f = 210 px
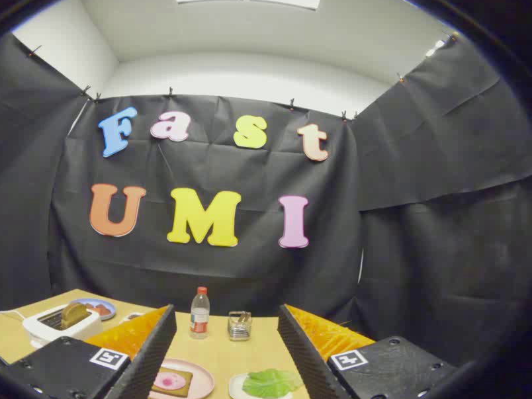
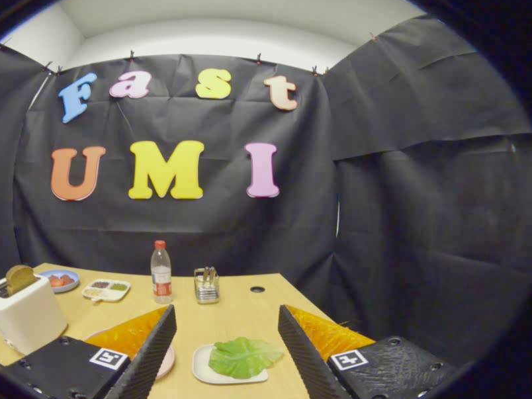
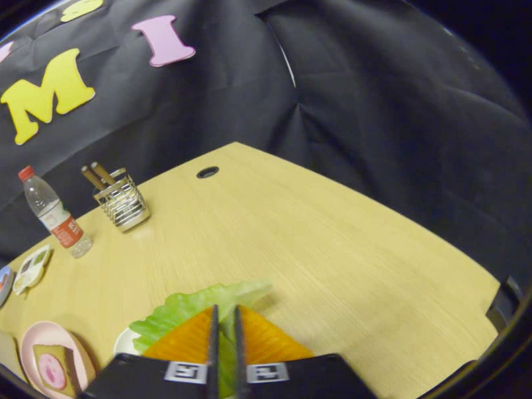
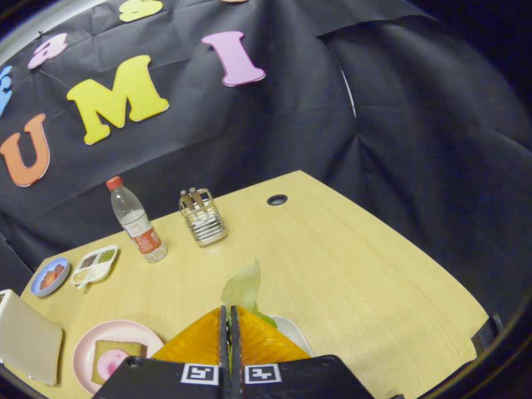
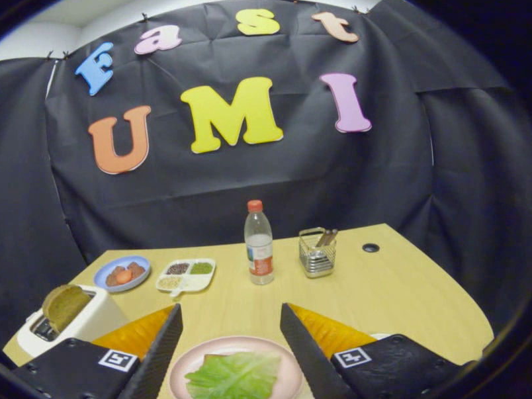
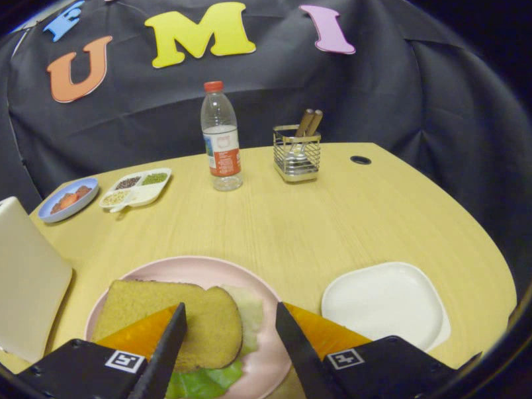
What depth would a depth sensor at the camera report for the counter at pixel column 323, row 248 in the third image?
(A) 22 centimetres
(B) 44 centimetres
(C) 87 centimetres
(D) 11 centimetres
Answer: (A)
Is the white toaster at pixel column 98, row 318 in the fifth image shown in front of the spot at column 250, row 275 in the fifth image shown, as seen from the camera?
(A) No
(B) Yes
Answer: (B)
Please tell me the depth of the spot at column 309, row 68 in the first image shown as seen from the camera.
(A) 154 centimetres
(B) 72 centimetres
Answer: (A)
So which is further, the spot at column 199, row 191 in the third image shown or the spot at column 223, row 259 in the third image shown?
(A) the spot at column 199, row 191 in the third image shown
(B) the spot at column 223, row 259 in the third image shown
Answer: (A)
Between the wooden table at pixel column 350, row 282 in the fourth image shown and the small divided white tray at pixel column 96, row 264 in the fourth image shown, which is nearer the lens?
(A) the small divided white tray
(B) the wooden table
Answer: (B)
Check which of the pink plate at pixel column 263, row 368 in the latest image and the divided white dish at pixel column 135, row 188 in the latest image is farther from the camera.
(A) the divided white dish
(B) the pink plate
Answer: (A)
